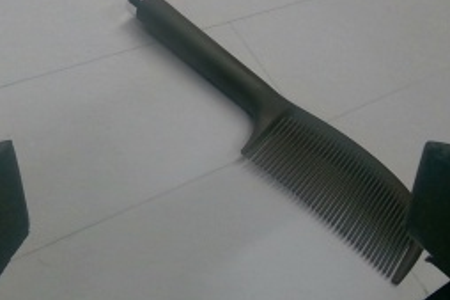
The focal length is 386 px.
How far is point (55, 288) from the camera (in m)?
0.170
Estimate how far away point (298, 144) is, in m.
0.216
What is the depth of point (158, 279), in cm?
17.8
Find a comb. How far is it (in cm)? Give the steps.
Position in the image: (294, 128)
Edge pixels: (136, 10), (420, 251)
Span in pixels = √((420 − 136)² + (251 − 10)²) = 372 px
Real span ≈ 21.2 cm
Distance from the camera = focal length × real span ÷ span in pixels = 386 × 21.2 ÷ 372 = 22.0 cm
